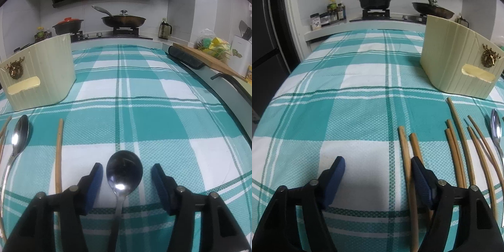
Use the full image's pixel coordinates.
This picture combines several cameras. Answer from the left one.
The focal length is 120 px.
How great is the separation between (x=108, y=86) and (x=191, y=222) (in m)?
0.243

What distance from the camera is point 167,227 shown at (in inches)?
2.99

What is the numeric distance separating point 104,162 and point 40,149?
0.094 metres

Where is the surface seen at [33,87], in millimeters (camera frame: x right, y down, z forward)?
(-163, -73, 157)

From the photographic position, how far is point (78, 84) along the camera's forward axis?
9.63 inches

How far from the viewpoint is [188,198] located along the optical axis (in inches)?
2.33

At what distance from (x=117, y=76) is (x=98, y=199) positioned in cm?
25.2

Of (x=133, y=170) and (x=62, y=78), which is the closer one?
(x=133, y=170)

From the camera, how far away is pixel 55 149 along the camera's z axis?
0.131m

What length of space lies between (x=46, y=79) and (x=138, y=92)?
0.169 metres

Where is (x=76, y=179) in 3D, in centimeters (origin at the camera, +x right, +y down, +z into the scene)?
(-5.2, 5.5, 10.8)

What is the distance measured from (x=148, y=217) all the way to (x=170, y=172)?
0.054 meters

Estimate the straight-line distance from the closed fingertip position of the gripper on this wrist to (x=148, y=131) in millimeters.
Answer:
56

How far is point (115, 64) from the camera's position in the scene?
0.334m

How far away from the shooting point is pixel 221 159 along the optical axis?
12.3 cm

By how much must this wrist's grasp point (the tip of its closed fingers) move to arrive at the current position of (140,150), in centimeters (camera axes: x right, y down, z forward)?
(1.5, -1.7, 0.9)

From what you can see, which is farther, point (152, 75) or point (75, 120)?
point (152, 75)

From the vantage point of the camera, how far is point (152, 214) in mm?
87

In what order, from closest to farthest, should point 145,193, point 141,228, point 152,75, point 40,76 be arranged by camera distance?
point 141,228 < point 145,193 < point 40,76 < point 152,75

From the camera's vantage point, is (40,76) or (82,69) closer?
(40,76)

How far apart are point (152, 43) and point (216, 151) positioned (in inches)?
24.68

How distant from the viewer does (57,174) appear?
0.109 m

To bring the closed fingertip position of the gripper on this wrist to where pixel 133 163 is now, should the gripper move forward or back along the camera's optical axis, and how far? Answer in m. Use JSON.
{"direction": "back", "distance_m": 0.026}

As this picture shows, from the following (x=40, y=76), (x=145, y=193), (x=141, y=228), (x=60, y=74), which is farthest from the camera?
(x=60, y=74)

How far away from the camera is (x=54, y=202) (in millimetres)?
58

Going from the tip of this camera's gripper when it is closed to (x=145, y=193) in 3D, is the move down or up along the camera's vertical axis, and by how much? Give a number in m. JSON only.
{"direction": "down", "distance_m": 0.020}

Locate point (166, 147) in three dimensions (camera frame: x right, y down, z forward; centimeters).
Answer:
(4.9, 2.6, 13.8)
